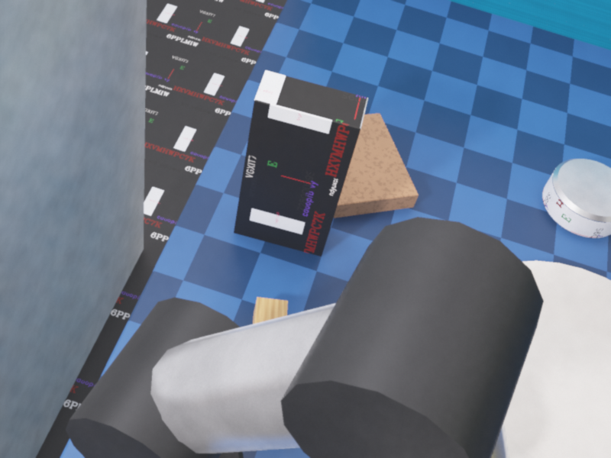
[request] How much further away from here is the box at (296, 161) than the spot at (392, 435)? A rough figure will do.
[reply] The distance from the camera to the box at (296, 161) minus the distance to the spot at (392, 435) comes out to 36 centimetres.
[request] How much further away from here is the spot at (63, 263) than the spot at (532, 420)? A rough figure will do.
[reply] The distance from the camera to the spot at (63, 263) minus the distance to the spot at (532, 420) comes out to 52 centimetres.
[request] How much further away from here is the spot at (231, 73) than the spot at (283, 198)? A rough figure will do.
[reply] The distance from the camera to the spot at (231, 73) minus the distance to the spot at (283, 198) comes out to 135 centimetres.
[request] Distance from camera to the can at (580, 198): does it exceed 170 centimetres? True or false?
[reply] false
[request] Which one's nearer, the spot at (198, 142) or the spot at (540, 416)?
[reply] Looking at the spot at (198, 142) and the spot at (540, 416), the camera sits closer to the spot at (540, 416).
